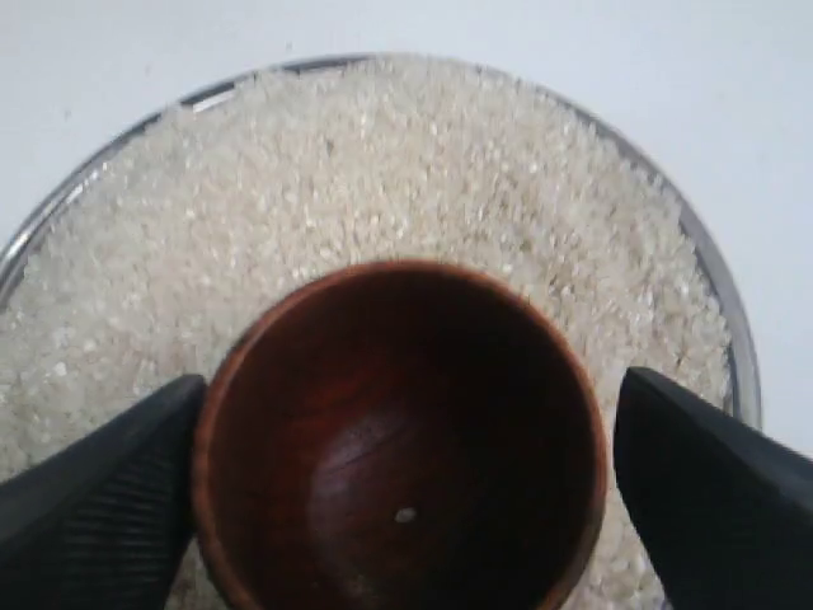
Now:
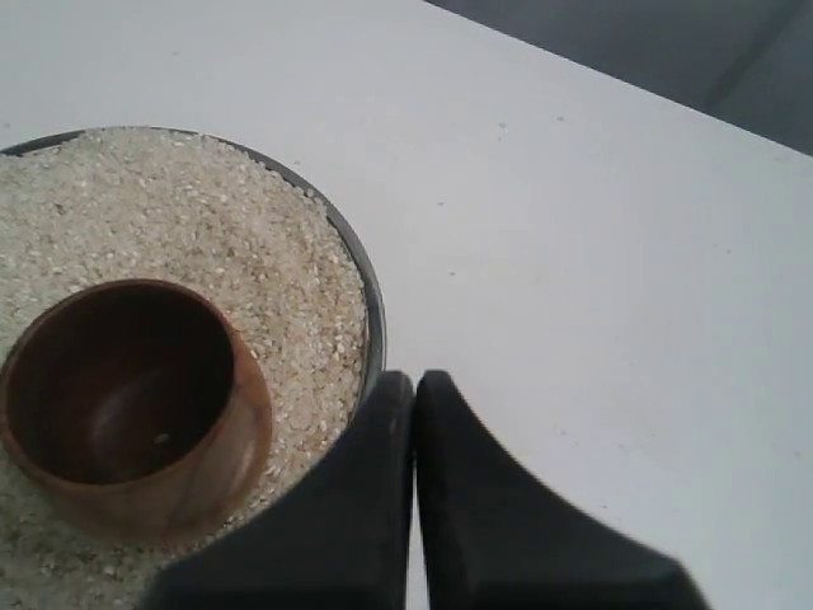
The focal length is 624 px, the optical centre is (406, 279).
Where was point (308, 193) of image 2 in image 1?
[653, 181]
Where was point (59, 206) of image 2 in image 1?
[329, 143]
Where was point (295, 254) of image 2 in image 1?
[622, 268]
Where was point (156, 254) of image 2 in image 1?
[429, 229]
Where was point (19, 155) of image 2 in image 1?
[298, 72]
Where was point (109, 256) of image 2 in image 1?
[374, 219]
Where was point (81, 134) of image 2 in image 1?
[372, 57]
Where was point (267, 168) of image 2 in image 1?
[599, 136]
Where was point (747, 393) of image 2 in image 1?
out of view
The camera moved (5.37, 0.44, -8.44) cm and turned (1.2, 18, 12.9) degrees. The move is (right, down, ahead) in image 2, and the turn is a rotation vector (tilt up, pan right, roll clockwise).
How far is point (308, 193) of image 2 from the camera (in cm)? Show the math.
In image 1: (653, 181)
Lens distortion: small
Corrected for the turn = (653, 181) rotated by (-1.2, -18, -12.9) degrees = (422, 172)
Disparity in x = 422 − 308 = 114 px
Pixels from centre = 422 − 406 = 16 px
Depth = (focal length × move right − pixels from centre × move ahead) / disparity = (624 × 5.37 − 16 × (-8.44)) / 114 = (3350.88 − (-135.04)) / 114 = 3485.92 / 114 = 30.6 cm
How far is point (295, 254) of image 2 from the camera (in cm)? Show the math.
In image 1: (622, 268)
Lens distortion: small
Corrected for the turn = (622, 268) rotated by (-1.2, -18, -12.9) degrees = (413, 257)
Disparity in x = 413 − 295 = 118 px
Pixels from centre = 413 − 406 = 7 px
Depth = (focal length × move right − pixels from centre × move ahead) / disparity = (624 × 5.37 − 7 × (-8.44)) / 118 = (3350.88 − (-59.08)) / 118 = 3409.96 / 118 = 28.9 cm
